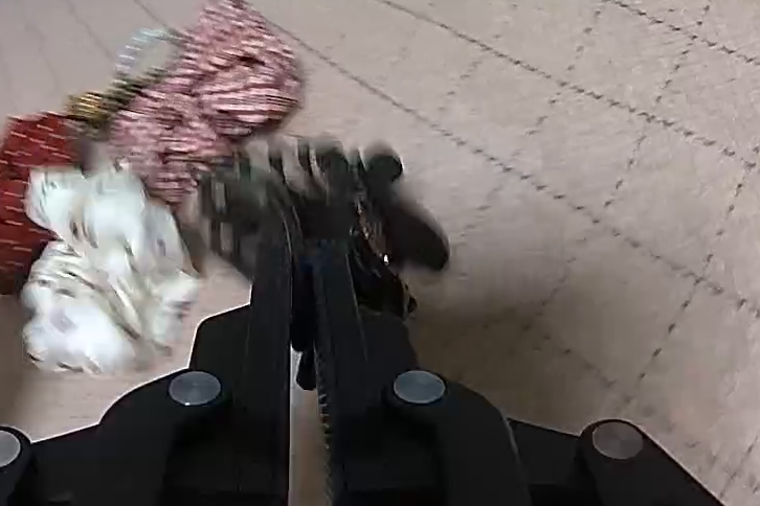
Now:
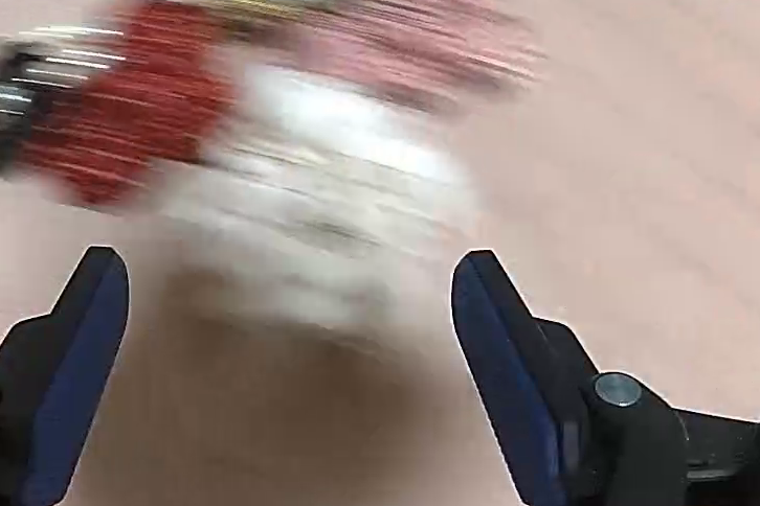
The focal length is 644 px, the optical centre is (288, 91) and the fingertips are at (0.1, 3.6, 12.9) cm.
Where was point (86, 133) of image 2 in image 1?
out of view
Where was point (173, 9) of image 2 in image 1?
[33, 123]
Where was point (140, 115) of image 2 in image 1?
[9, 219]
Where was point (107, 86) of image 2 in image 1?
out of view
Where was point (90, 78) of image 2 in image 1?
out of view
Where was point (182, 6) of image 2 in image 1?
[41, 119]
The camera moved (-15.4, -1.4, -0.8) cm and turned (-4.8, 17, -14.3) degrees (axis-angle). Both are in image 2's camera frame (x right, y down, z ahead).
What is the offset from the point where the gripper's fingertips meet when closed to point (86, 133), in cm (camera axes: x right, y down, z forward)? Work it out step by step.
Match in image 1: out of view, so can't triangulate
Estimated depth ≈ 23.3 cm
Right of the camera ≈ -7.6 cm
Down from the camera ≈ 1.6 cm
From the fingertips = (right, down, depth) − fingertips = (-7.6, 1.6, 23.3) − (0.1, 3.6, 12.9) = (-7.7, -2.0, 10.4) cm
Between the fingers? no
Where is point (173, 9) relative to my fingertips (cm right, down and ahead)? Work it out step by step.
Match in image 1: (33, 123)
Lens distortion: small
Without the rotation = (33, 123) rotated by (4.8, -17, 14.3) degrees = (-218, -33)
Parallax in x = -218 − 173 = -391 px
Pixels from centre = -218 − 288 = -506 px
Depth = (focal length × move right − pixels from centre × move ahead) ÷ parallax = (644 × (-15.4) − (-506) × (-0.8)) ÷ (-391) = (-9917.6 − 404.8) ÷ (-391) = -10322.4 ÷ (-391) = 26.4 cm
Right of the camera = (x − centre x) × depth ÷ focal length = (173 − 288) × 26.4 ÷ 644 = -4.7 cm
Down from the camera = (y − centre y) × depth ÷ focal length = (9 − 91) × 26.4 ÷ 644 = -3.4 cm
From the fingertips = (right, down, depth) − fingertips = (-4.7, -3.4, 26.4) − (0.1, 3.6, 12.9) = (-4.8, -7.0, 13.5) cm
Between the fingers? no
